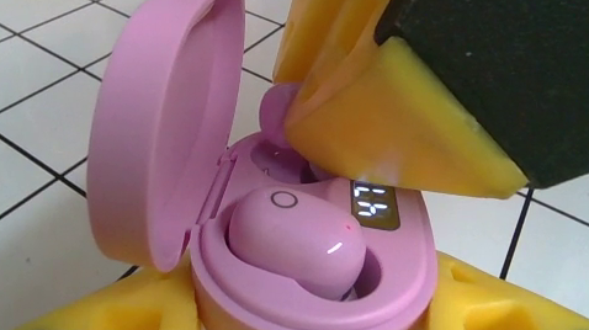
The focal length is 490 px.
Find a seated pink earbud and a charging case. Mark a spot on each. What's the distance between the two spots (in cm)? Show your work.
Seated pink earbud: at (300, 240), depth ≈ 6.9 cm
Charging case: at (324, 312), depth ≈ 6.4 cm
Offset in the image plane ≈ 0.8 cm
Depth offset = 6.9 − 6.4 = 0.5 cm
Straight-line distance = √(offset in the image plane² + depth offset²) = √(0.8² + 0.5²) = 0.9 cm
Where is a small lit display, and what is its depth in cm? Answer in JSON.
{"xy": [372, 203], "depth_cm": 8.7}
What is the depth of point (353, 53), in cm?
7.0
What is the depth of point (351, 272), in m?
0.07
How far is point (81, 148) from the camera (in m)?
0.38
